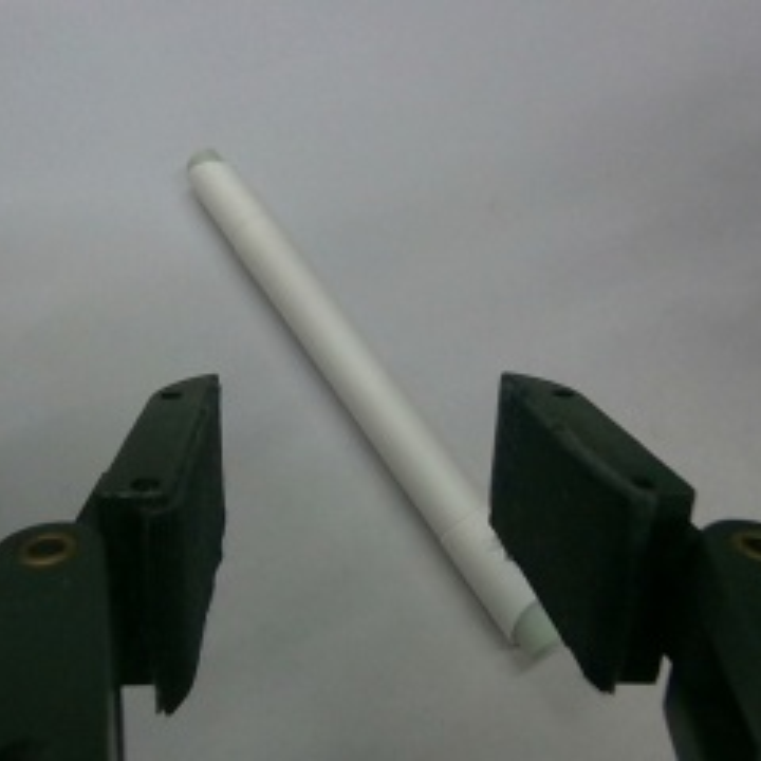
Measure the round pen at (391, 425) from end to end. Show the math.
Physical size: about 14.8 cm
Edge pixels: (200, 154), (549, 649)
Apparent size = sqrt((549 - 200)^2 + (649 - 154)^2) = 606 px
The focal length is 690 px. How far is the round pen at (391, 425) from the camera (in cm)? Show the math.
Depth = focal length * physical size / apparent size = 690 * 14.8 / 606 = 16.9 cm
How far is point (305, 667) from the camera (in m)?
0.138
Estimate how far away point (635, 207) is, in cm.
20.6
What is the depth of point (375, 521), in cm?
15.3
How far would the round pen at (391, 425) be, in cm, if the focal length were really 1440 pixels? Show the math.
Depth = focal length * physical size / apparent size = 1440 * 14.8 / 606 = 35.2 cm
